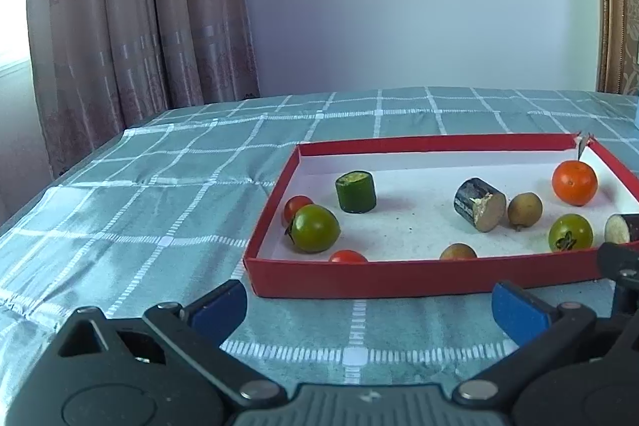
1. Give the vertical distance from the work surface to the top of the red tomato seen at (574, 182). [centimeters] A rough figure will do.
It reaches 3 cm.
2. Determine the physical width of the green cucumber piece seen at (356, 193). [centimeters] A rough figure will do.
3 cm wide.
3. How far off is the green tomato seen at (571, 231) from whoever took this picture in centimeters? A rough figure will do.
It's about 23 cm away.
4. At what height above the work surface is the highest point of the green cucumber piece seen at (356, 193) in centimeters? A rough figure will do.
It reaches 3 cm.
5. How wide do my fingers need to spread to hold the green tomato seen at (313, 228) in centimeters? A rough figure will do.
3 cm wide.
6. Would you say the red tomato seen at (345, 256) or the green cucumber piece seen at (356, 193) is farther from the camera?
Probably the green cucumber piece.
